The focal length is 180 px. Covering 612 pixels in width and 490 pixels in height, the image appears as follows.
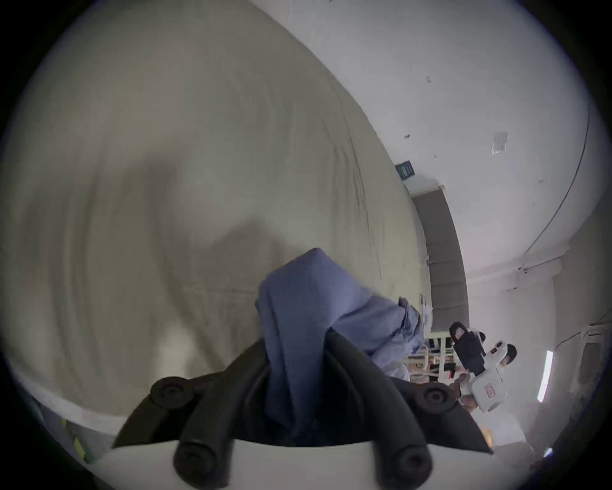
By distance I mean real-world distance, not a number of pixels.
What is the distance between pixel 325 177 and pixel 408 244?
61.3cm

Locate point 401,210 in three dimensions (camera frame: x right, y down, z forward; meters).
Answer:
(0.458, -0.169, 0.783)

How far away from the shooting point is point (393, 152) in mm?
1113

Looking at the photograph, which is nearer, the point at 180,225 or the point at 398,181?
the point at 180,225

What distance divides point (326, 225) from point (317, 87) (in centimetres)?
44.3

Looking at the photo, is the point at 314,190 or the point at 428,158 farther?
the point at 428,158

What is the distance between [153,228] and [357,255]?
0.981 ft

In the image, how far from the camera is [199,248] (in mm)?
125

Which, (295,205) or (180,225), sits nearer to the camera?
(180,225)

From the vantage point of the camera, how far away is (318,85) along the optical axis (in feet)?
1.33

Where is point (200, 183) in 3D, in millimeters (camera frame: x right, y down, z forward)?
(-91, -54, 132)

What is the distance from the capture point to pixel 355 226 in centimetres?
33.4

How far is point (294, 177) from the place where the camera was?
0.23 meters

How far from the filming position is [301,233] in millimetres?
215

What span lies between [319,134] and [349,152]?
0.13m

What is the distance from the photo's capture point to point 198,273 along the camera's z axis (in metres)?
0.12

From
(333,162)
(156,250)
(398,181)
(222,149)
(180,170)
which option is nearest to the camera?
(156,250)

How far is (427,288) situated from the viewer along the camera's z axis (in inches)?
39.18

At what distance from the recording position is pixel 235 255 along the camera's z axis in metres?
0.15

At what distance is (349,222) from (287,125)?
0.20 metres

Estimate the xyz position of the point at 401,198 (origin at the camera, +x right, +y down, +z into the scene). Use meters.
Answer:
(0.519, -0.257, 0.881)

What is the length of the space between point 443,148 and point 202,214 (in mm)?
1537

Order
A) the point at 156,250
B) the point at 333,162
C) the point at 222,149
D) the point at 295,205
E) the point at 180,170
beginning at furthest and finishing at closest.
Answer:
1. the point at 333,162
2. the point at 295,205
3. the point at 222,149
4. the point at 180,170
5. the point at 156,250
